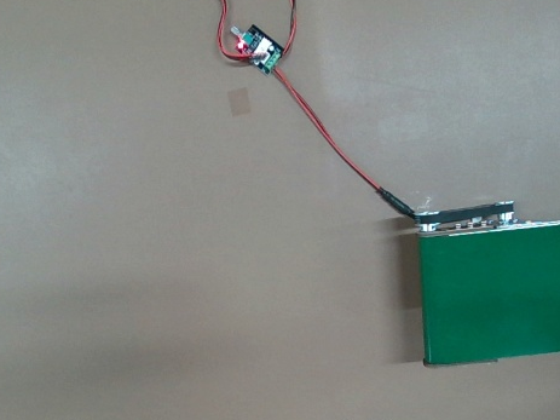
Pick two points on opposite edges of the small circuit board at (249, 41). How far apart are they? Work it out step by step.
Real size ≈ 6.3 cm
Opposite edges: (233, 28), (276, 62)
Apparent size = √((276 − 233)² + (62 − 28)²) = 55 px
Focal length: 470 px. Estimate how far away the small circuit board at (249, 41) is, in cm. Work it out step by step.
Distance = focal length × real size / apparent size = 470 × 6.3 / 55 = 53.8 cm
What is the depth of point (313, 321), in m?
0.601
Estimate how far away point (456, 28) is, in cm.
54.2
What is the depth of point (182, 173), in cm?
57.4
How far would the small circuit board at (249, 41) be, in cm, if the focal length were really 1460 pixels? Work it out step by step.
Distance = focal length × real size / apparent size = 1460 × 6.3 / 55 = 167.2 cm
